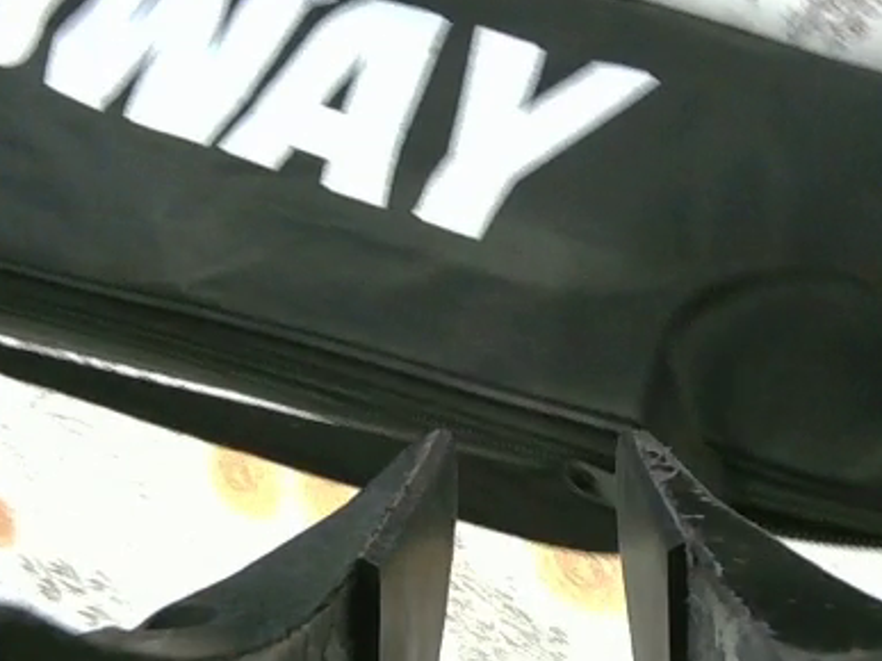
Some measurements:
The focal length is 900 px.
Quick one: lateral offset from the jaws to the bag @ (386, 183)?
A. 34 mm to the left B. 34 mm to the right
A
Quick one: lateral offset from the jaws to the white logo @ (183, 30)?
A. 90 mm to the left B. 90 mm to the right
A
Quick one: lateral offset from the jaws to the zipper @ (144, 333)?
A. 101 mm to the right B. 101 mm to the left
B
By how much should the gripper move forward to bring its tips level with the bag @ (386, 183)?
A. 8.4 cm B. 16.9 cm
A
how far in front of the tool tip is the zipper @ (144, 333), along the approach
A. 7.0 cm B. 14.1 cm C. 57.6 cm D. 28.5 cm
A
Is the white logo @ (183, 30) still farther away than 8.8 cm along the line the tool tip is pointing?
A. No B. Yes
B
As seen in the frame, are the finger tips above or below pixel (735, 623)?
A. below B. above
B
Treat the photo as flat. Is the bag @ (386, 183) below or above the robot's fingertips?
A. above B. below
A
